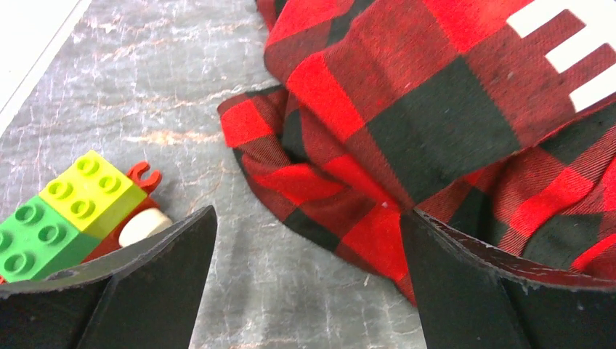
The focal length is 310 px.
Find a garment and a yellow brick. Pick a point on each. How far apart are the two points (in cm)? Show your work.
Garment: at (437, 112), depth ≈ 10.3 cm
Yellow brick: at (93, 194), depth ≈ 15.3 cm
Difference in the image plane ≈ 15.2 cm
Depth difference = 15.3 − 10.3 = 5.0 cm
Straight-line distance = √(difference in the image plane² + depth difference²) = √(15.2² + 5.0²) = 16.0 cm
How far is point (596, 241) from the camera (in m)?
0.14
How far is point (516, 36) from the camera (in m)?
0.09
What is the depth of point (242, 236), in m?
0.20
